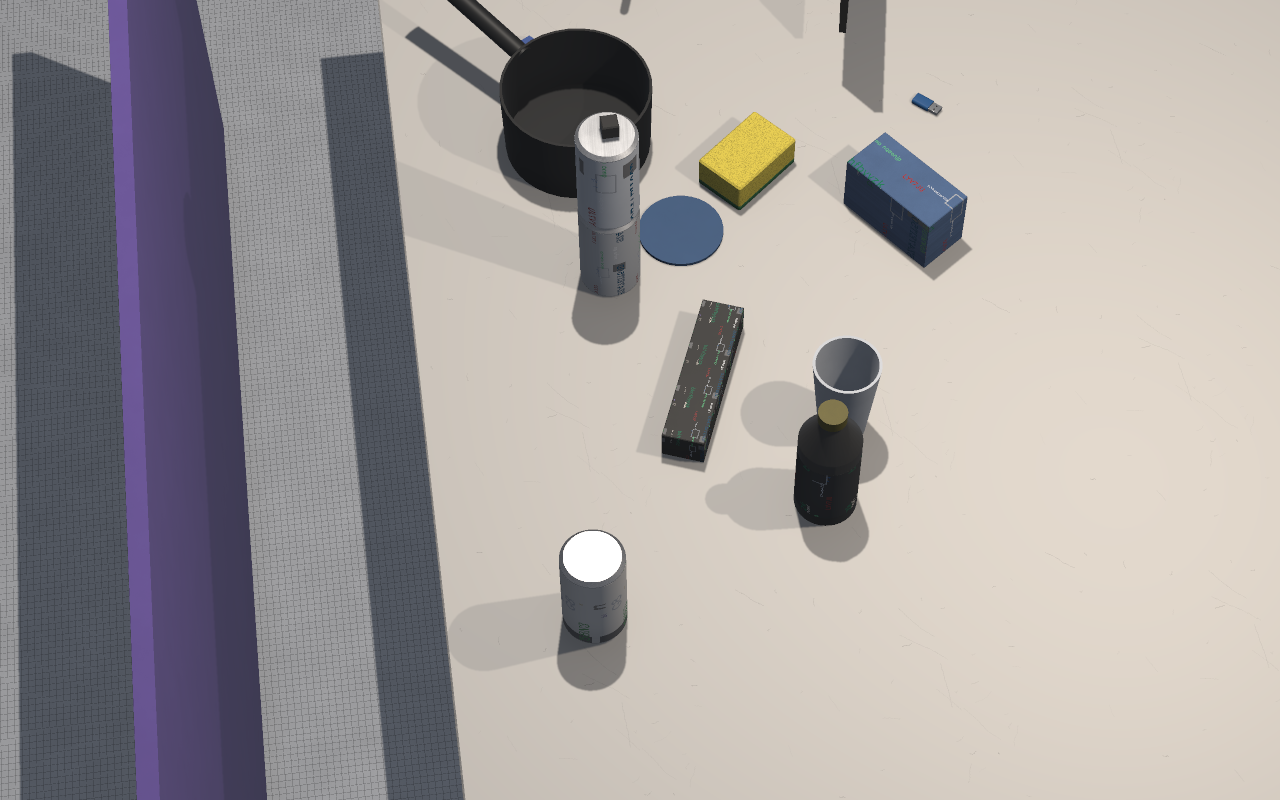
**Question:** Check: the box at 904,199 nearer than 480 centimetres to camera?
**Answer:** Yes.

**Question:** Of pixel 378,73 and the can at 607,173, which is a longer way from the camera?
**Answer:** Pixel 378,73.

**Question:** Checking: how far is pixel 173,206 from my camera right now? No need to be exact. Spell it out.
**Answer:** Three hundred seventeen centimetres.

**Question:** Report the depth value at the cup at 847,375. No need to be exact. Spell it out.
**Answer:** Two hundred eighty-eight centimetres.

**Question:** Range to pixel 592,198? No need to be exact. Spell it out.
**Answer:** Two hundred eighty-six centimetres.

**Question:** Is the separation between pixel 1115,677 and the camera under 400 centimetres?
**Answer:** Yes.

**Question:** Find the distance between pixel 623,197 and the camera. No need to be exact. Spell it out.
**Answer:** Two hundred eighty-six centimetres.

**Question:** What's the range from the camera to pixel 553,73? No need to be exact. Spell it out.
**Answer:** Three hundred fourteen centimetres.

